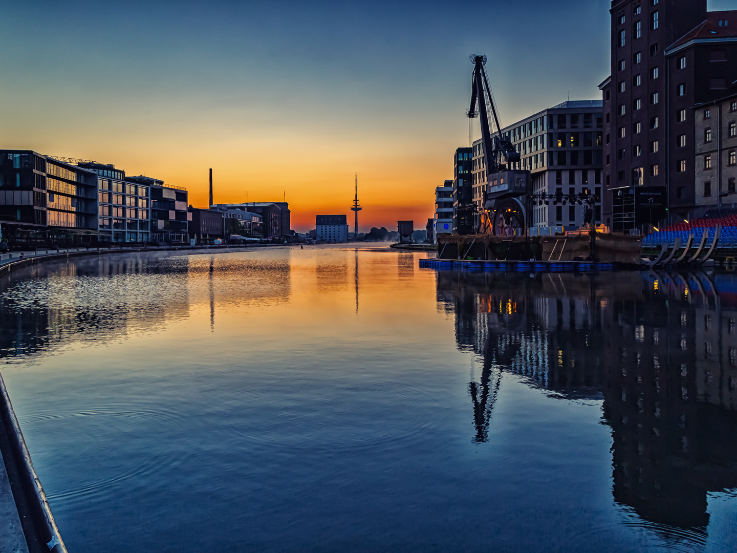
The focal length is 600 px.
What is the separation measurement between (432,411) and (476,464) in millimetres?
2296

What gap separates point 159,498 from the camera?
643cm

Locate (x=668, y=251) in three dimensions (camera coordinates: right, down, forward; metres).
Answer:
(28.18, -2.38, 57.22)

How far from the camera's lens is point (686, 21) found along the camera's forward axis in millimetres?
74738

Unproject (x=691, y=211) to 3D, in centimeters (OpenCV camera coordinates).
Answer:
(3777, -763, 7116)

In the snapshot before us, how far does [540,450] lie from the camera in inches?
310

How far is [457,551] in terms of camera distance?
545 cm

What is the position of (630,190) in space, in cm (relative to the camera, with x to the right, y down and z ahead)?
(3281, -1075, 7620)

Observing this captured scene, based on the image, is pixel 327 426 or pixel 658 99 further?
pixel 658 99

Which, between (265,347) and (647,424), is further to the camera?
(265,347)

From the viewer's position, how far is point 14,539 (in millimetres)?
4688

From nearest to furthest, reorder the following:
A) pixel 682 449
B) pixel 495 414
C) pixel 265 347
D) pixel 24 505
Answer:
1. pixel 24 505
2. pixel 682 449
3. pixel 495 414
4. pixel 265 347

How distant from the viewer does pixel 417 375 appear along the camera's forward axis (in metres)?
12.3

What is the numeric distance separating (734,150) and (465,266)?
113ft

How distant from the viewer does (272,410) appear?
9634 millimetres

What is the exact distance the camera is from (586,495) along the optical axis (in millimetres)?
6549

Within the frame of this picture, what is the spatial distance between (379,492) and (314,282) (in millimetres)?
32304

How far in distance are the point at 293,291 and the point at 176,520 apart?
26311 mm

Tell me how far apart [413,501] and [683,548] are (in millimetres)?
2534

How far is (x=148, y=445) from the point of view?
798 cm

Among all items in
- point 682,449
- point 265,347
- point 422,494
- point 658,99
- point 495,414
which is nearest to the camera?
point 422,494

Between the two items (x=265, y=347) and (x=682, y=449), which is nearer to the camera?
(x=682, y=449)

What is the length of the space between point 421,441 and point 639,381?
5761 millimetres
